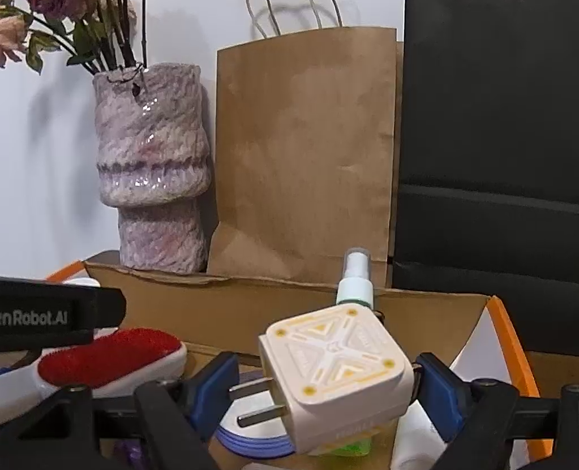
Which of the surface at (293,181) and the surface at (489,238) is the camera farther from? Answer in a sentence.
The farther one is the surface at (293,181).
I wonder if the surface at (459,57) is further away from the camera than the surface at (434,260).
no
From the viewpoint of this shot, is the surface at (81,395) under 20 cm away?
yes
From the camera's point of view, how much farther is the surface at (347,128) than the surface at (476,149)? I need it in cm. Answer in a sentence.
The gap is 7.6 cm.
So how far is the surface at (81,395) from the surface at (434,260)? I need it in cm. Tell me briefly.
Roughly 29.4 cm.
